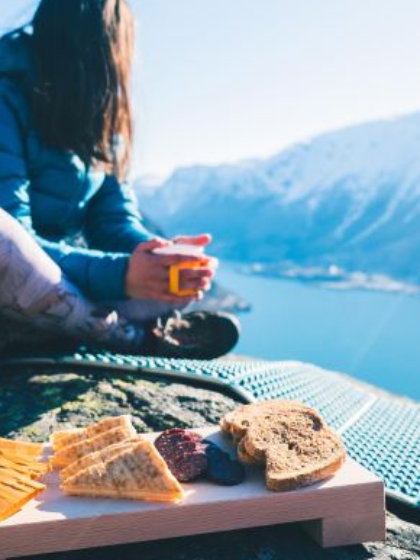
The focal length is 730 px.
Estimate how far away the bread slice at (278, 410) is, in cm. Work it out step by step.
Opposite edges: (220, 428), (321, 417)
True span ≈ 10.7 cm
Apparent span = √((321 - 220)² + (428 - 417)²) = 102 px
Distance = focal length · true span / apparent span = 730 · 10.7 / 102 = 76.6 cm
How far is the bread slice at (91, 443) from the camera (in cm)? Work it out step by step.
Opposite edges: (48, 457), (131, 419)
True span ≈ 8.5 cm
Apparent span = √((131 - 48)² + (457 - 419)²) = 91 px
Distance = focal length · true span / apparent span = 730 · 8.5 / 91 = 68.2 cm
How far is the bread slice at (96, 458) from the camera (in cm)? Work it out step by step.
Opposite edges: (59, 478), (138, 435)
True span ≈ 8.1 cm
Apparent span = √((138 - 59)² + (478 - 435)²) = 90 px
Distance = focal length · true span / apparent span = 730 · 8.1 / 90 = 65.7 cm
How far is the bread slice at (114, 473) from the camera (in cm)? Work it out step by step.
Opposite edges: (59, 486), (182, 486)
True span ≈ 10.3 cm
Apparent span = 182 - 59 = 123 px
Distance = focal length · true span / apparent span = 730 · 10.3 / 123 = 61.1 cm
